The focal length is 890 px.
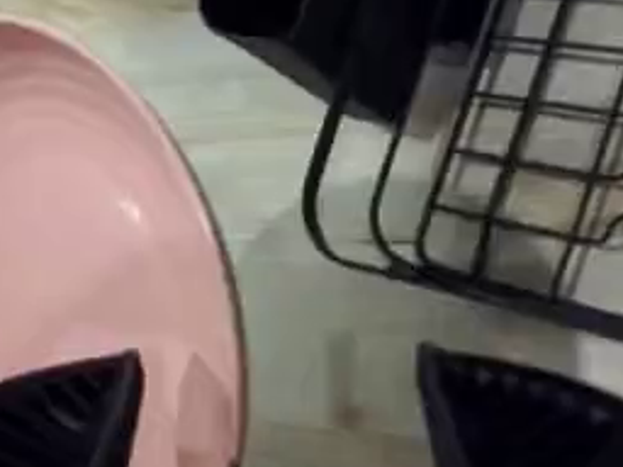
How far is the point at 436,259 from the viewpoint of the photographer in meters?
0.41

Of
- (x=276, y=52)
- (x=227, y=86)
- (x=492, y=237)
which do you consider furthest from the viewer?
(x=227, y=86)

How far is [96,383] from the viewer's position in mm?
171

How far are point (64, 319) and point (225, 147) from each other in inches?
9.44

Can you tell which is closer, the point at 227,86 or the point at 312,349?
the point at 312,349

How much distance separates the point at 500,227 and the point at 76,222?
0.701ft

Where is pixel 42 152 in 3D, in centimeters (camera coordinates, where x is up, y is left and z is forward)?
(2.3, 7.6, 24.8)

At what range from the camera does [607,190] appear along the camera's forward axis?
38.5 cm

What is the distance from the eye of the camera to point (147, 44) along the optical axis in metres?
0.52

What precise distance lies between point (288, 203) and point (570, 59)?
0.15m

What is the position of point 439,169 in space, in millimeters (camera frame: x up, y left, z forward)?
(29, -58, 413)

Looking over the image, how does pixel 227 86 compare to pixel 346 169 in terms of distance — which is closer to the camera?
pixel 346 169

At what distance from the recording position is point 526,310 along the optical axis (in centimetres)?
34.3

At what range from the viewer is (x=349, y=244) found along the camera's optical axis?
1.429ft

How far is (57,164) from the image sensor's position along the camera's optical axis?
0.807 ft

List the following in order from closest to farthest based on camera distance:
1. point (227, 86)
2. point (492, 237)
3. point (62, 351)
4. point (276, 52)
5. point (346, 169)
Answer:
point (62, 351), point (276, 52), point (492, 237), point (346, 169), point (227, 86)

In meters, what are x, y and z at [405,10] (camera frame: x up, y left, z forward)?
(0.091, -0.038, 0.373)

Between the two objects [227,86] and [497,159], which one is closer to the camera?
[497,159]

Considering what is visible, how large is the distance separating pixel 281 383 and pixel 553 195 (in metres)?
0.15

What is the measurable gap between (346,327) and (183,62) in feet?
0.61

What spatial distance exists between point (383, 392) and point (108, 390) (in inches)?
9.99

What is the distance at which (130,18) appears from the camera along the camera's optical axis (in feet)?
1.75

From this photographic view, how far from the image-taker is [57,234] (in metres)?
0.25
